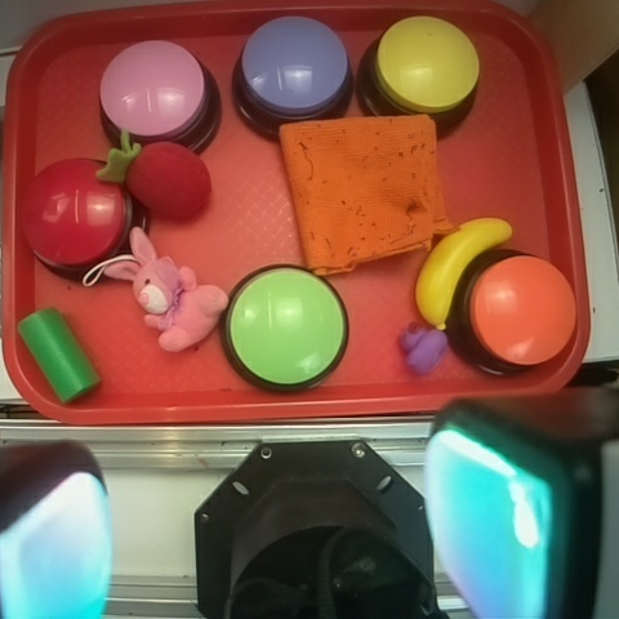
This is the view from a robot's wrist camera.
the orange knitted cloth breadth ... 9.9 centimetres
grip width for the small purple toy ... 2.8 centimetres
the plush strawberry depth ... 27.7 centimetres
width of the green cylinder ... 2.9 centimetres
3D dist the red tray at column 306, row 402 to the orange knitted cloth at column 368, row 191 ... 15.1 centimetres
